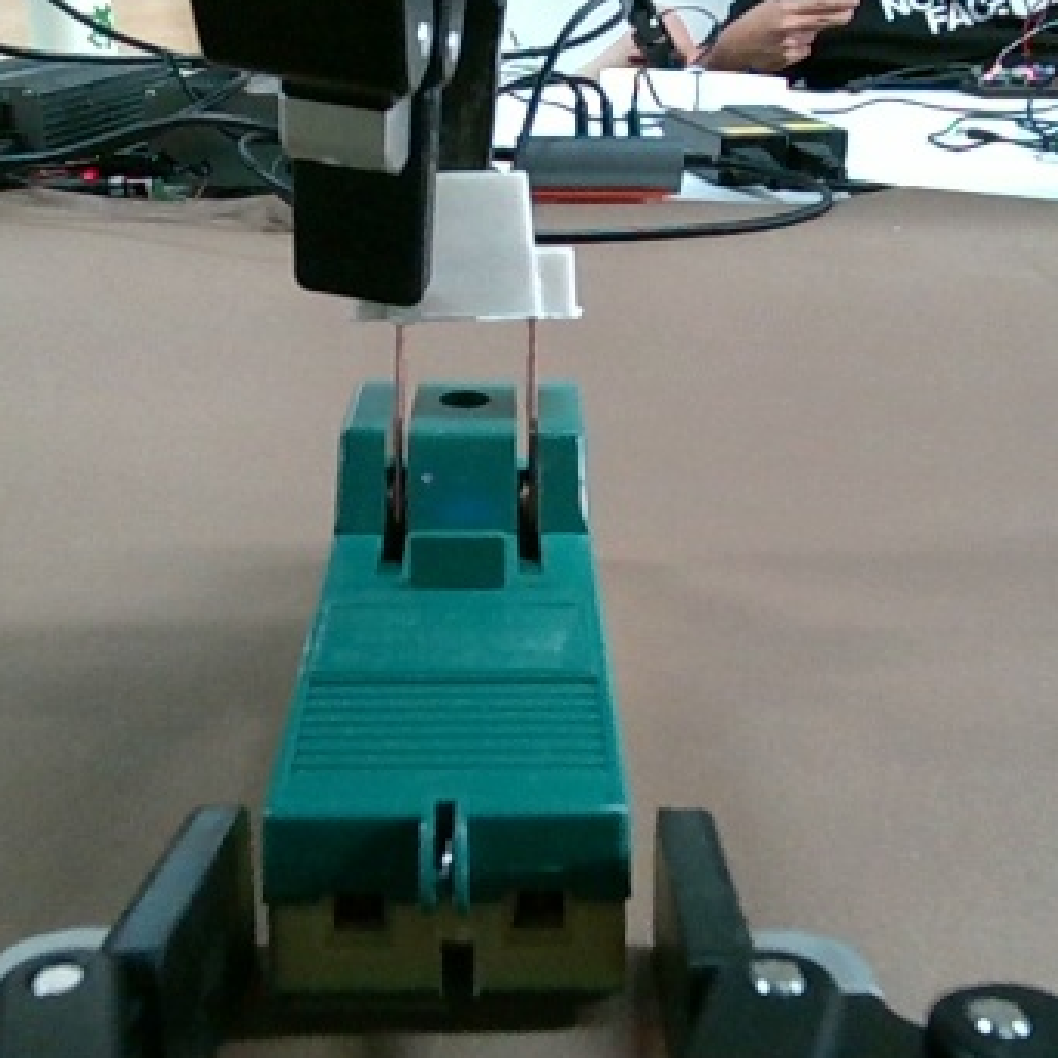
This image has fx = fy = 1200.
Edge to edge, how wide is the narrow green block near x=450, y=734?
Around 1.7 in.
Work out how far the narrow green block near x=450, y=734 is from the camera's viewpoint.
Around 6.0 in.
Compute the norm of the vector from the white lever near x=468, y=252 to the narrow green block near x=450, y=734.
Around 3.8 in.
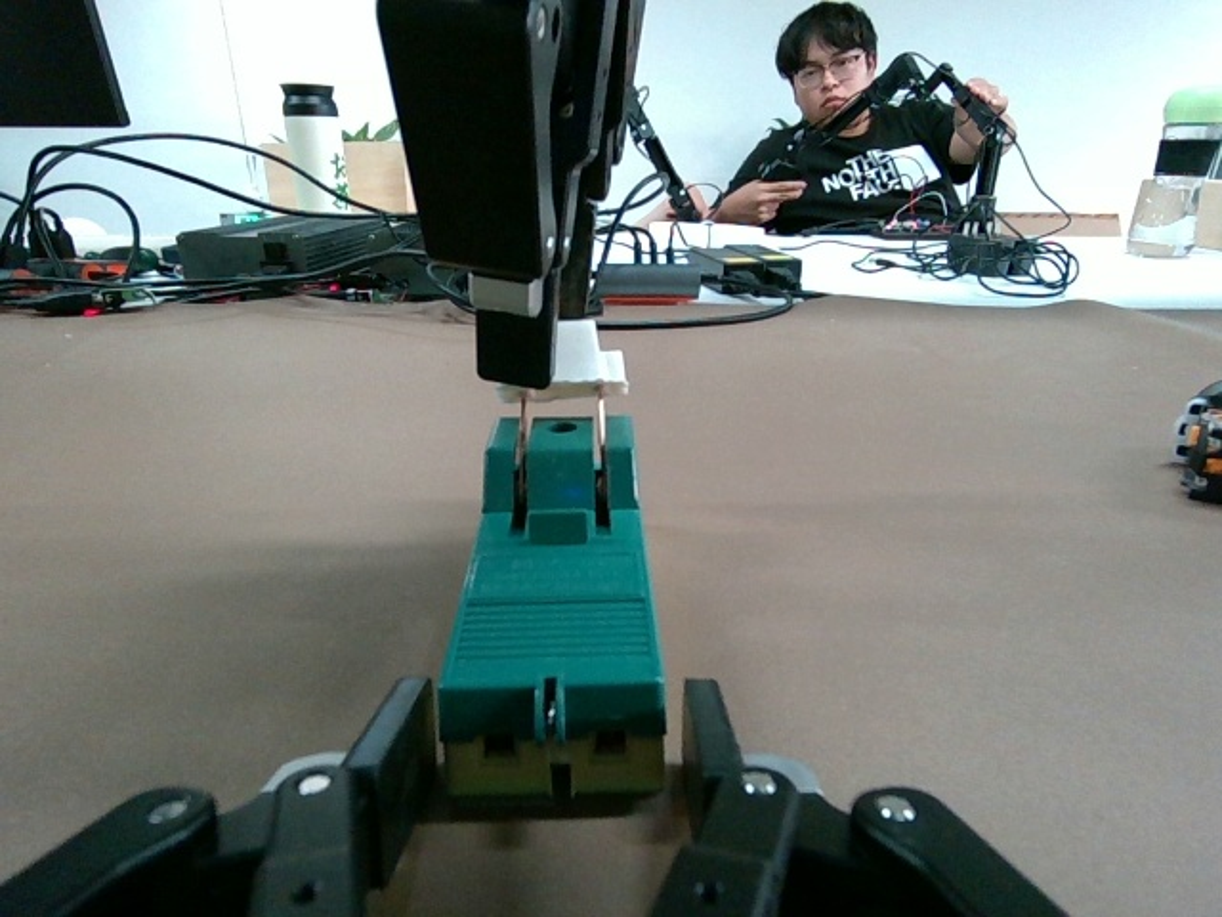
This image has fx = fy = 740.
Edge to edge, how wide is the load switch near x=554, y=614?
Around 1.7 in.
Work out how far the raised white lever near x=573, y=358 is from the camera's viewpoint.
Around 8.6 in.
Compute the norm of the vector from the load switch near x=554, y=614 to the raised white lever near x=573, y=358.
Around 3.5 in.
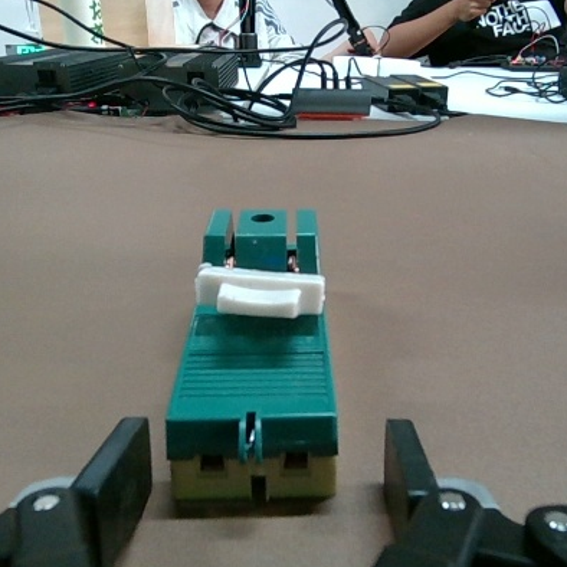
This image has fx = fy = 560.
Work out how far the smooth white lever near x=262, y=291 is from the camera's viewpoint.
Around 6.5 in.
